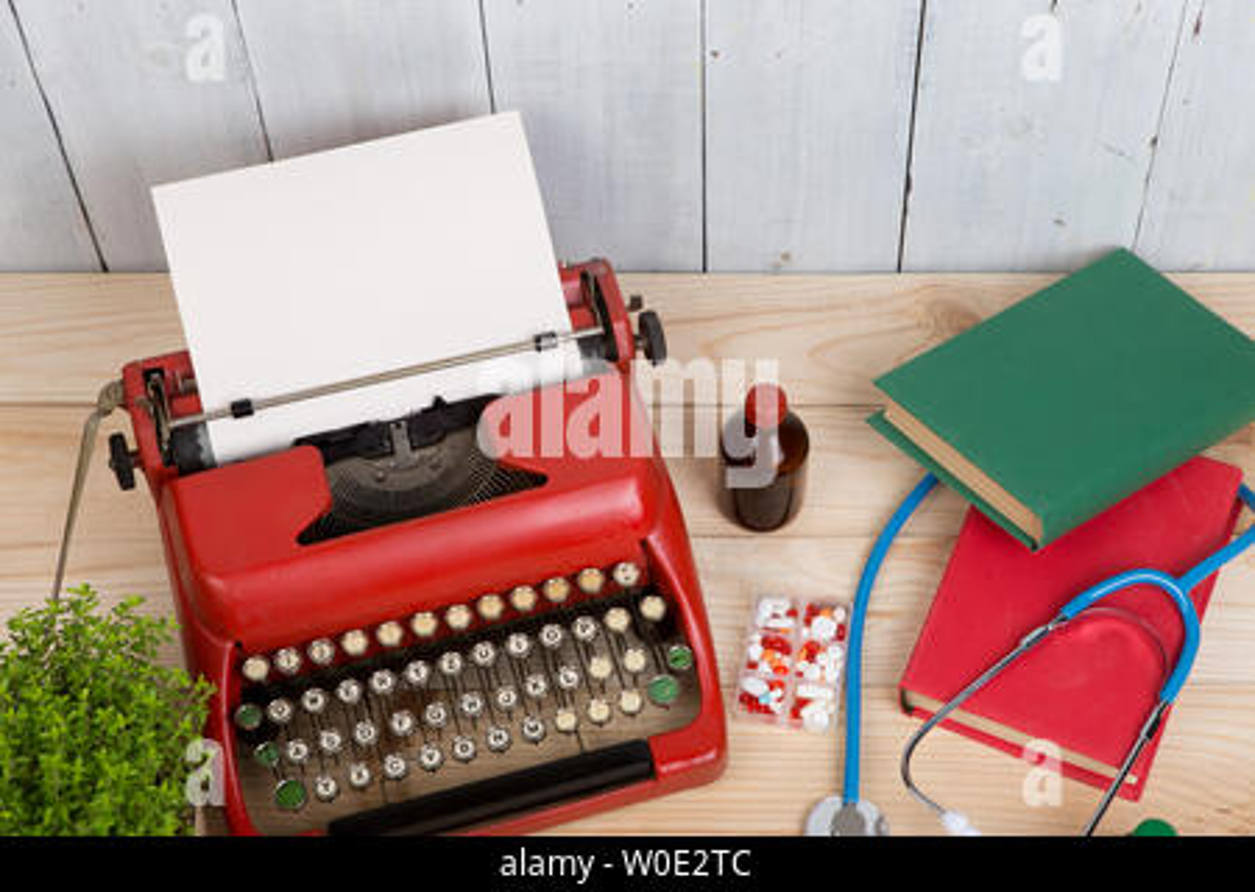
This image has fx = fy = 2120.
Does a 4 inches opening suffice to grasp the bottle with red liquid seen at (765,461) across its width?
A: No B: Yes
B
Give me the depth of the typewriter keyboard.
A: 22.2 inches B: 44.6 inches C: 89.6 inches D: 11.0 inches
B
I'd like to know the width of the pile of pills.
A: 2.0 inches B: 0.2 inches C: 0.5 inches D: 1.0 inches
A
